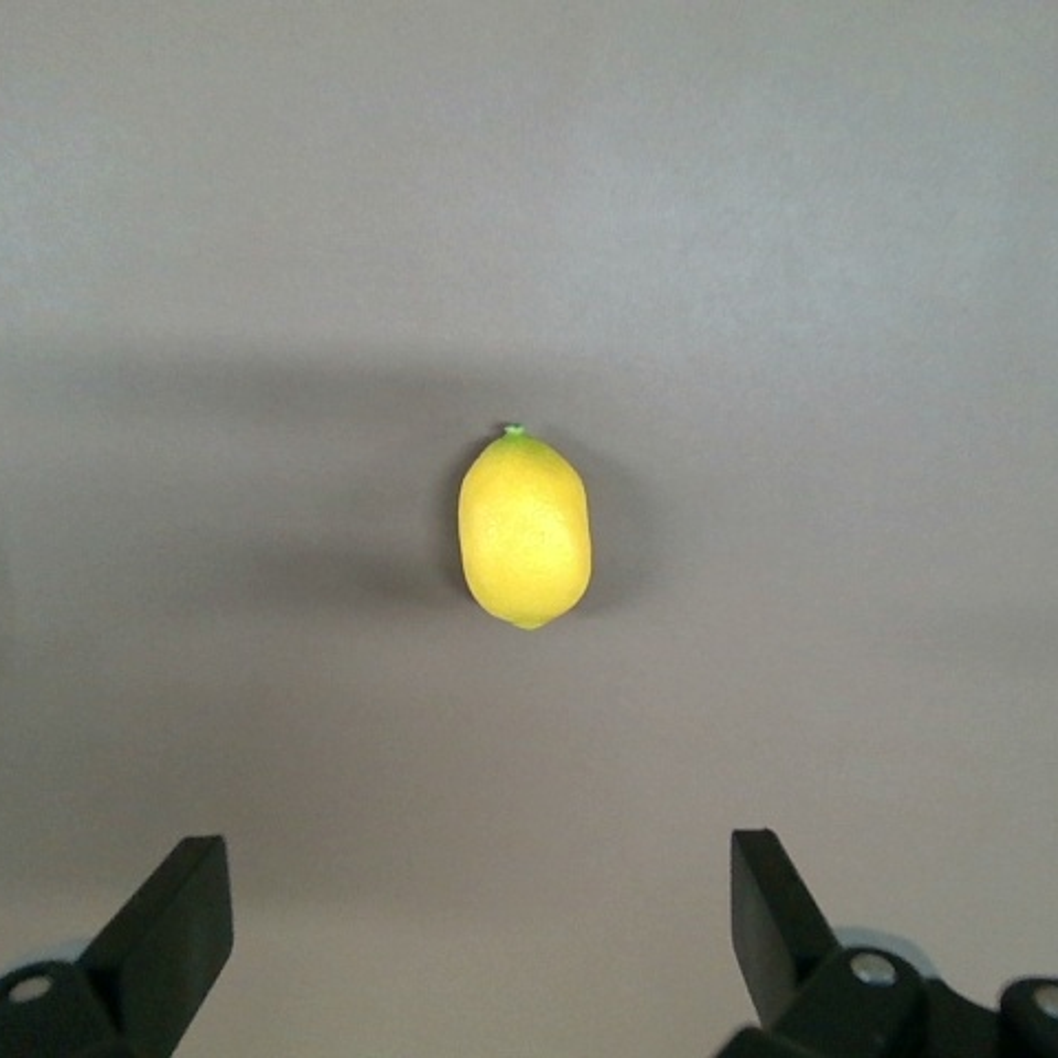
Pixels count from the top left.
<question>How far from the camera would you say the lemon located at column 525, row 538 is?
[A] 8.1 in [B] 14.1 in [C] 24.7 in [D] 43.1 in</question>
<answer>B</answer>
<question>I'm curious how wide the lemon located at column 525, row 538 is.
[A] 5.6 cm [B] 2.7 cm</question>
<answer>A</answer>
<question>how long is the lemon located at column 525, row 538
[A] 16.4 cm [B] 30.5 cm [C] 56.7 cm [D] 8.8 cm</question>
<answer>D</answer>
